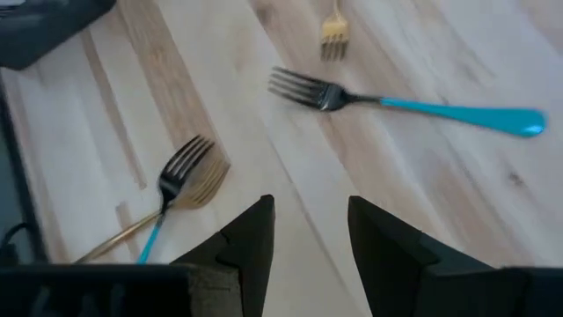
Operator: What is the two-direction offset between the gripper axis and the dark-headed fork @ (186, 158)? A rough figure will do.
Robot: 10 cm to the left, 3 cm down
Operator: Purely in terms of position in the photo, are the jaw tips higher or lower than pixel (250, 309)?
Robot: Higher
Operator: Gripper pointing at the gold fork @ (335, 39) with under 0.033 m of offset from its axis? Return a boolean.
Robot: False
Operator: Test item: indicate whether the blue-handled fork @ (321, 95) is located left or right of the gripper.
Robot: Right
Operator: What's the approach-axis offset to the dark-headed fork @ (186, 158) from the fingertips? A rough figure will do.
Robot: 14 cm
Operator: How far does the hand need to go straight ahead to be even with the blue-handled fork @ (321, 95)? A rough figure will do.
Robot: 16 cm
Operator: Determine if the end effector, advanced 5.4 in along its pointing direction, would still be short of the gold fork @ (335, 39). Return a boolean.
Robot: True
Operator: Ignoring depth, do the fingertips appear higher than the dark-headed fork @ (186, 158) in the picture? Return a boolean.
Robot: False
